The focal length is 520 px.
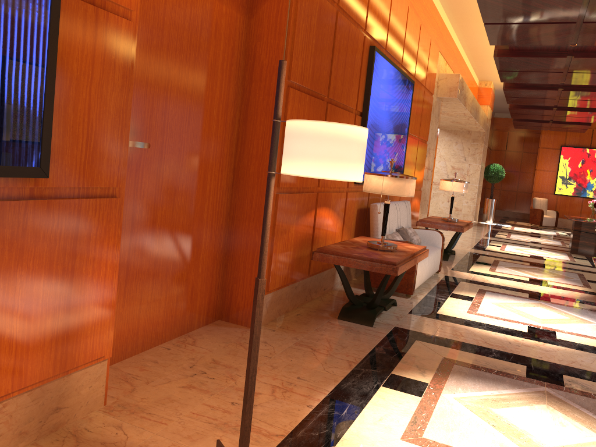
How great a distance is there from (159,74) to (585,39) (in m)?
6.01

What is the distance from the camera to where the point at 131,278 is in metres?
3.08

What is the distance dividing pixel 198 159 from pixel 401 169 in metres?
4.18

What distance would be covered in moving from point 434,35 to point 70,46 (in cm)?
738

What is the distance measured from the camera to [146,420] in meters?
2.45

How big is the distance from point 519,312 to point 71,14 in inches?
195

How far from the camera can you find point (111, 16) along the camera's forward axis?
2.21m

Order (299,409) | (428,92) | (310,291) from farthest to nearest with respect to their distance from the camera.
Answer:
1. (428,92)
2. (310,291)
3. (299,409)

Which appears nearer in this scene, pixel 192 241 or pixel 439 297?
pixel 192 241

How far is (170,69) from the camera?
3.16 metres

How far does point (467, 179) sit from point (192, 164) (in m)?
12.9

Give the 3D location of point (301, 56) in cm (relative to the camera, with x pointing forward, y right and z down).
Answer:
(395, 3, -112)

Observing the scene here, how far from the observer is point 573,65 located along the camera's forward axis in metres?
8.19

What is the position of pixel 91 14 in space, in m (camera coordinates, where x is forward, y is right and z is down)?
(2.11, -0.85, -0.77)

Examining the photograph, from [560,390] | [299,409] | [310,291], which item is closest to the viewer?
[299,409]

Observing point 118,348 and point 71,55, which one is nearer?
point 71,55

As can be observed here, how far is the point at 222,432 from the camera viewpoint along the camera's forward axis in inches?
94.9

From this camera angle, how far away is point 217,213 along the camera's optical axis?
3838 mm

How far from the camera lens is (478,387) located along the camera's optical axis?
3260mm

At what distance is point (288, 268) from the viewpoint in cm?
424

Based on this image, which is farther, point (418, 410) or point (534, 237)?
point (534, 237)

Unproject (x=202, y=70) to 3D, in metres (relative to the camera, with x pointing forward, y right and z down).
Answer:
(3.45, -0.64, -0.88)

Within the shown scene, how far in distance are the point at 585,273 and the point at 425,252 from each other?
16.0ft
